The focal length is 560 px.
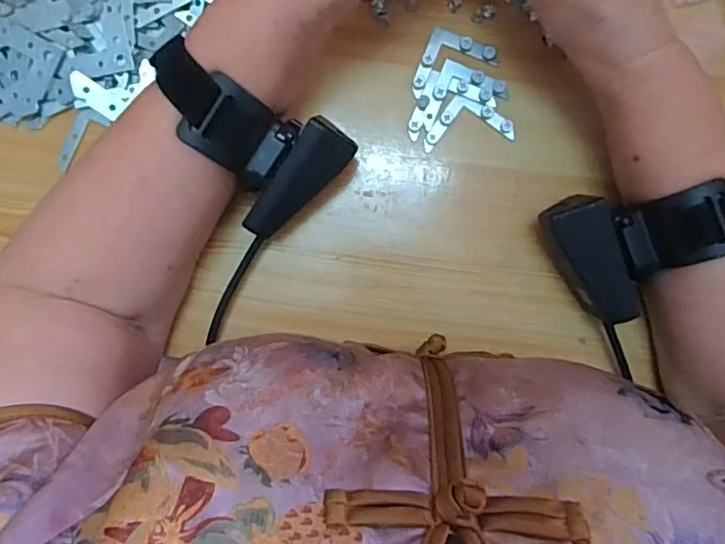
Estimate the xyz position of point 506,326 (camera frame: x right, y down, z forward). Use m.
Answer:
(0.086, 0.033, 0.337)

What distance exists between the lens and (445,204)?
1.099 ft

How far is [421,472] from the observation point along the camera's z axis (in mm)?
199

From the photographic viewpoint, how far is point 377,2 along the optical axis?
1.083 ft

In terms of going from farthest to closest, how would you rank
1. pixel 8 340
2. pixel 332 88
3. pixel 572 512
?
pixel 332 88 → pixel 8 340 → pixel 572 512

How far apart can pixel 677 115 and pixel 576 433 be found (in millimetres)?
156

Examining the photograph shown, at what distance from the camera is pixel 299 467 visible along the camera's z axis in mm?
192

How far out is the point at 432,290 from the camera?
0.336 meters

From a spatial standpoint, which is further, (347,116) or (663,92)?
(347,116)

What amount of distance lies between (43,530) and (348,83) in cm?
26.2

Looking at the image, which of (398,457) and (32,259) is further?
(32,259)

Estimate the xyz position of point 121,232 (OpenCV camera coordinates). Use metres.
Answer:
(-0.113, -0.018, 0.265)

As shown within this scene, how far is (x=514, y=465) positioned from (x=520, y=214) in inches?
6.59

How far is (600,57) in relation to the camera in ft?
0.875

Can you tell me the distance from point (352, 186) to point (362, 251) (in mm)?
39

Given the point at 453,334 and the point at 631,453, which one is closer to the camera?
the point at 631,453

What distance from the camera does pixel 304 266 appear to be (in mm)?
337

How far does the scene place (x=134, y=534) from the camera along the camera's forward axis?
0.160 meters

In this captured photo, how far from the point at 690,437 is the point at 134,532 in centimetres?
19.7

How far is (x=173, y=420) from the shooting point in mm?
194

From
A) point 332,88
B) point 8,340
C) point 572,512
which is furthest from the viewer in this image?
point 332,88

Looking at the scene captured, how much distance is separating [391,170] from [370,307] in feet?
0.270

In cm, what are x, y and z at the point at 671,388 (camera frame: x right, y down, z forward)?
(17.5, 6.6, 31.9)
